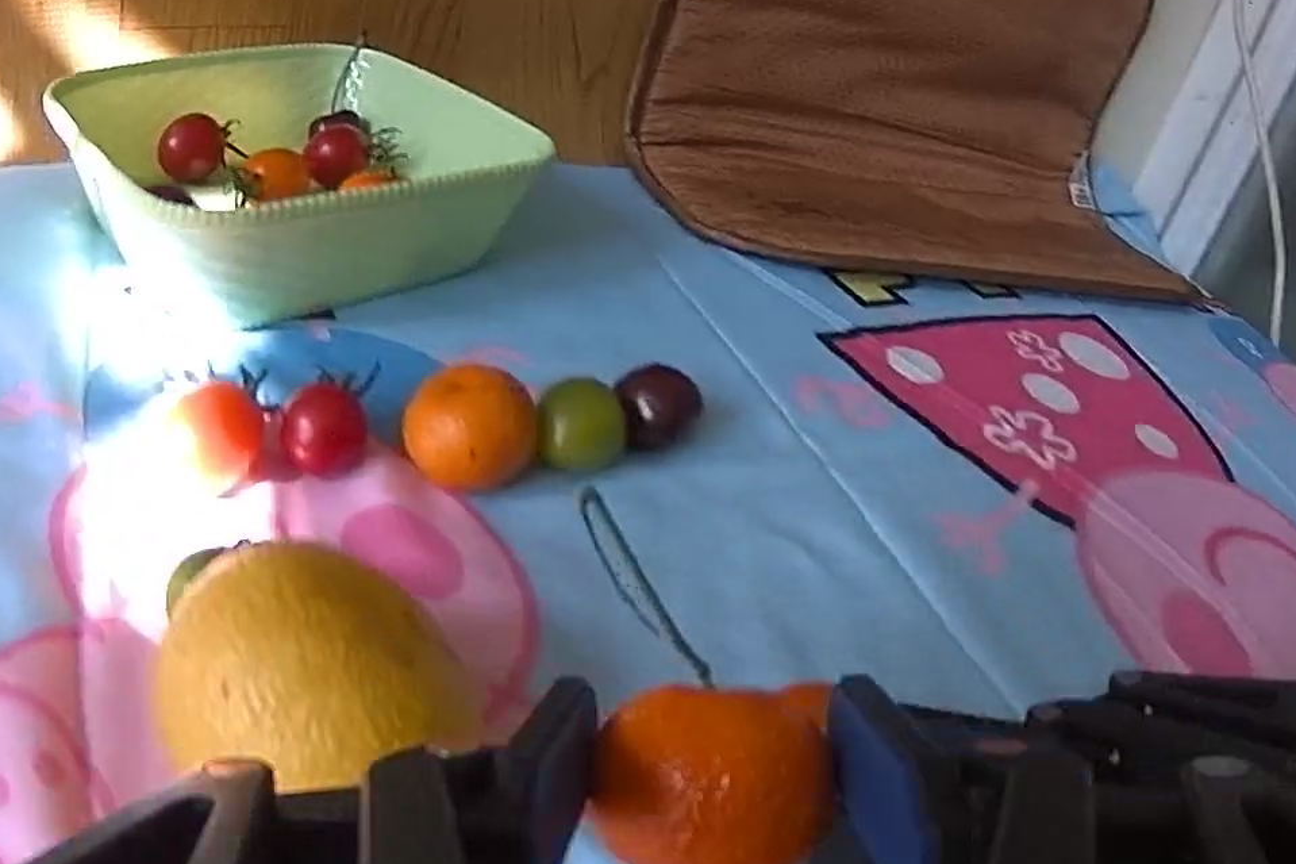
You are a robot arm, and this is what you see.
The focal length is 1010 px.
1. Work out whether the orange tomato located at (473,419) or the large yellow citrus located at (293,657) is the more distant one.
The orange tomato.
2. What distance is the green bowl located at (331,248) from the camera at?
31.0 cm.
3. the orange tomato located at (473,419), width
3.8 cm.
